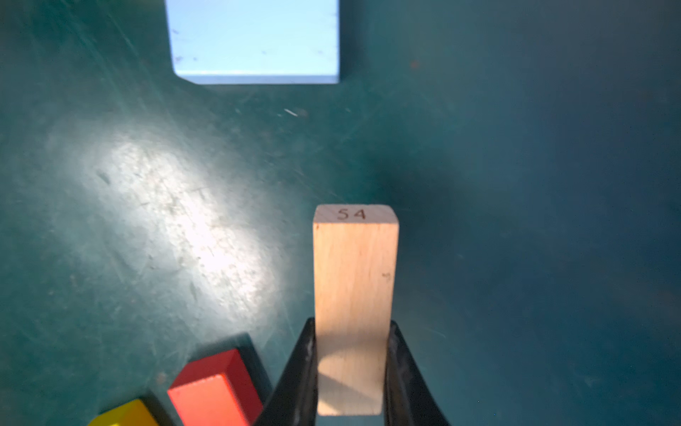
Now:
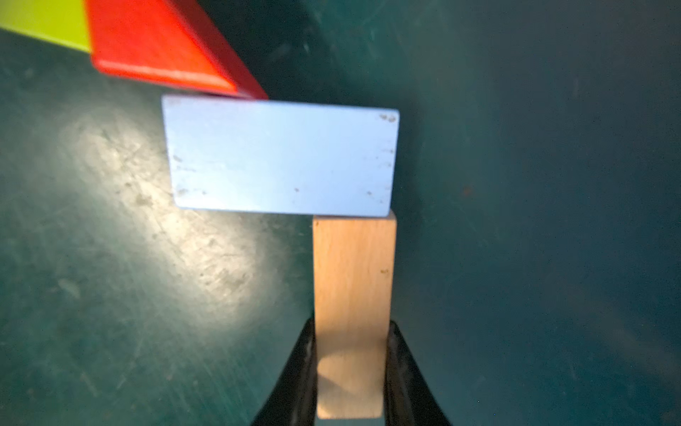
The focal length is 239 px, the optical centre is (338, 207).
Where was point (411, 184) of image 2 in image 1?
[360, 59]
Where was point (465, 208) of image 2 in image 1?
[410, 77]
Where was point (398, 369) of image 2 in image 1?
on the gripper
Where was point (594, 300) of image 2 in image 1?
[550, 160]
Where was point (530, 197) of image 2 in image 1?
[467, 61]
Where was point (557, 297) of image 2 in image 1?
[513, 159]
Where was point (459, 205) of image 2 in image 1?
[405, 74]
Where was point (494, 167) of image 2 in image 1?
[430, 36]
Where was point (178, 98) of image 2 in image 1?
out of view
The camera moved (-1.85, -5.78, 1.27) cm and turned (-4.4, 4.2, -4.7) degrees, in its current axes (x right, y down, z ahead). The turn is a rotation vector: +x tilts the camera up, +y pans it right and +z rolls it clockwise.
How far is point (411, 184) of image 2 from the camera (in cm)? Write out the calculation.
Same point in image 1: (360, 59)
Lens distortion: small, but non-square pixels can throw off triangulation
Estimated depth ≈ 8.4 cm
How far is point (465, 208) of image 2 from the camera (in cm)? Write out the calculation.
Same point in image 1: (410, 77)
Lens distortion: small, but non-square pixels can throw off triangulation
Estimated depth ≈ 8.8 cm
